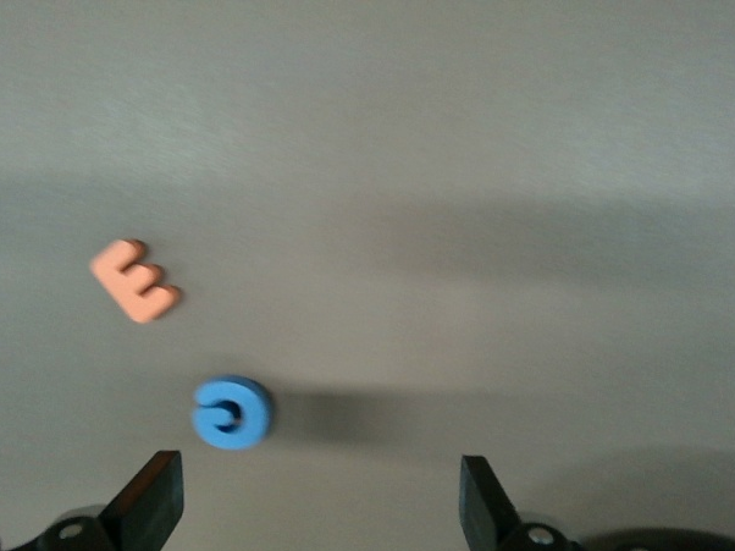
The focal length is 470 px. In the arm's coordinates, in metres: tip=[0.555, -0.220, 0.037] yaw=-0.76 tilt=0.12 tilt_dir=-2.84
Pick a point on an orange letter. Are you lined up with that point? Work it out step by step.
Orange letter: pixel (136, 281)
Going straight down, the gripper lands at: (334, 419)
Error right in the image: about -0.078 m
Error up in the image: about 0.064 m
Image right, in the arm's axes = (cos(yaw), sin(yaw)) = (cos(-0.76), sin(-0.76)) = (0.725, -0.689)
Image up, in the arm's axes = (-sin(yaw), cos(yaw)) = (0.689, 0.725)
Move = error right * image right + error up * image up = -0.078 * (0.725, -0.689) + 0.064 * (0.689, 0.725) = (-0.012, 0.100) m
New position = tip + move = (0.555, -0.220) + (-0.012, 0.100) = (0.543, -0.120) m
Distance to move = sqrt((-0.012)^2 + 0.100^2) = 0.101 m
Lined up (within 0.02 m)? 0.101 >= 0.02, so no
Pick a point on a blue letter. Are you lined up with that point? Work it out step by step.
Blue letter: pixel (232, 412)
Going straight down, the gripper lands at: (334, 419)
Error right in the image: about -0.044 m
Error up in the image: about 0.005 m
Image right, in the arm's axes = (cos(yaw), sin(yaw)) = (cos(-0.76), sin(-0.76)) = (0.725, -0.689)
Image up, in the arm's axes = (-sin(yaw), cos(yaw)) = (0.689, 0.725)
Move = error right * image right + error up * image up = -0.044 * (0.725, -0.689) + 0.005 * (0.689, 0.725) = (-0.028, 0.034) m
New position = tip + move = (0.555, -0.220) + (-0.028, 0.034) = (0.527, -0.186) m
Distance to move = sqrt((-0.028)^2 + 0.034^2) = 0.044 m
Lined up (within 0.02 m)? 0.044 >= 0.02, so no
